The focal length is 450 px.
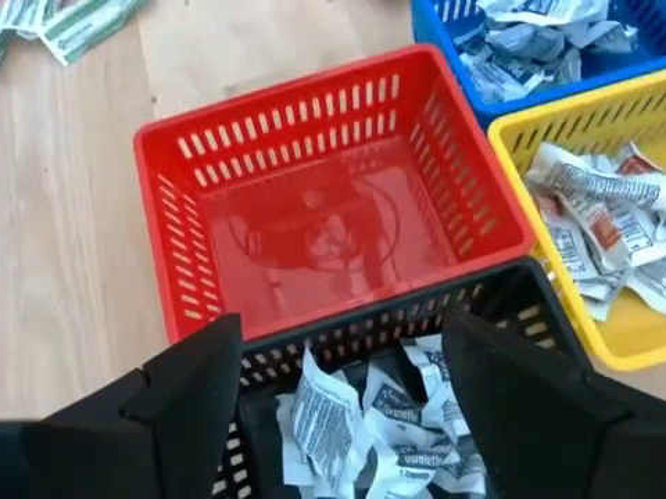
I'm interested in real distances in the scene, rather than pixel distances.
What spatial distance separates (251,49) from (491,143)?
17.7 cm

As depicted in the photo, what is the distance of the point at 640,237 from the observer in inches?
8.80

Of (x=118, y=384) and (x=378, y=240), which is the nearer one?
(x=118, y=384)

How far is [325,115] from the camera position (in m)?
0.23

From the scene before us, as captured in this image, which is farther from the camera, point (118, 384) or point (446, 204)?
point (446, 204)

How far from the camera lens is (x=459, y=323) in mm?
99

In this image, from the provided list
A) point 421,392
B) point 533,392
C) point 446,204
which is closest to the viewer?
point 533,392

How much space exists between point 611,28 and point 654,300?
13.6 cm

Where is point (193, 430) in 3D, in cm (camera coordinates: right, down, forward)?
(-2.2, 2.9, 7.0)

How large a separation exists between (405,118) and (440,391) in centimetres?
14.4

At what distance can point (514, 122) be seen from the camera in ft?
0.67

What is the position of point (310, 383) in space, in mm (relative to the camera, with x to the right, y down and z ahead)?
(-9, 51, 171)

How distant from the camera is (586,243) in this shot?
0.23 metres

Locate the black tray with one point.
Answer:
(434,326)

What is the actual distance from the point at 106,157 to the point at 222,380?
0.23 metres

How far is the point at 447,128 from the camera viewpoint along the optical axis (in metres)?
0.22

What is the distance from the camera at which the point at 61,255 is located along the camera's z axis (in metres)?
0.25

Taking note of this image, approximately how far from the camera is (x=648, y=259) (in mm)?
219
